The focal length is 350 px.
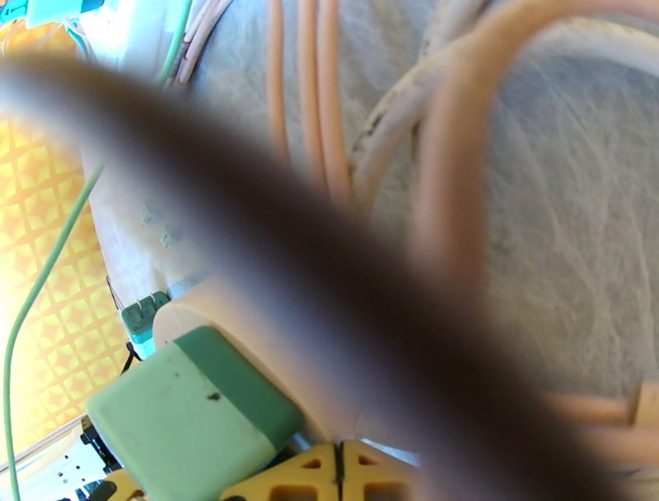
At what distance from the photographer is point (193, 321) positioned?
99 mm

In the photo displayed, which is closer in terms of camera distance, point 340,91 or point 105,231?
point 340,91

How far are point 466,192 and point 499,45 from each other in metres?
0.03

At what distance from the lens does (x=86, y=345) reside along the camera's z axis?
0.55 meters

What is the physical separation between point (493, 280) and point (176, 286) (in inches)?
7.79

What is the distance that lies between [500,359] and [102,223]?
18.98 inches

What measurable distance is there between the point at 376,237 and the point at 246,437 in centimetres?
5.8

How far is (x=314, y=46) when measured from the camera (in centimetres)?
6.9

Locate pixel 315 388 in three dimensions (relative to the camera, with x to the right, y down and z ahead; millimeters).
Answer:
(-7, 32, 89)

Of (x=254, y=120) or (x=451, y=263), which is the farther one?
(x=254, y=120)

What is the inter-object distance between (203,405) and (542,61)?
10.2 cm

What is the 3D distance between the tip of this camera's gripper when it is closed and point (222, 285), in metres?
0.06

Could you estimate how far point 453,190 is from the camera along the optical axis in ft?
0.20

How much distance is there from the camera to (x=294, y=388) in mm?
86

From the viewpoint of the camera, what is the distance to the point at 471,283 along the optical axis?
68 mm

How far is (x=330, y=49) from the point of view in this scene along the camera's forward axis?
0.07 m

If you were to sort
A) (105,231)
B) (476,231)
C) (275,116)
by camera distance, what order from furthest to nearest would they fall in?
(105,231) > (275,116) > (476,231)

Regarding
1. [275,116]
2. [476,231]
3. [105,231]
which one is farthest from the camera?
[105,231]

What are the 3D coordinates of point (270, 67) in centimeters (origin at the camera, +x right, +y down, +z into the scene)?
(-1.9, -5.4, 8.1)

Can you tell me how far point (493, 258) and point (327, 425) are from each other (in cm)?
6.1

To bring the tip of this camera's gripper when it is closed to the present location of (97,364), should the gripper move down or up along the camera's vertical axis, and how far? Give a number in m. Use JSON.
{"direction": "down", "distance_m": 0.154}

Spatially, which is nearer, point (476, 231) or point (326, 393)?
point (476, 231)

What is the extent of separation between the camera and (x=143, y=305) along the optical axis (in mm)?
225

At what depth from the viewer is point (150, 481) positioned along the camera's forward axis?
59 mm

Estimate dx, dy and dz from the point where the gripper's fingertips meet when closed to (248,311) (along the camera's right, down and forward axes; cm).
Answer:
(-2.8, -3.7, 0.6)

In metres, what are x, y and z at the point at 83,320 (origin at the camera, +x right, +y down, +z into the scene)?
(-0.507, 0.102, 0.531)

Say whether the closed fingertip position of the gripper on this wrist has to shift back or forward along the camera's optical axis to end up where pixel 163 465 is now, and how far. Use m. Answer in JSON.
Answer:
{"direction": "back", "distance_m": 0.027}
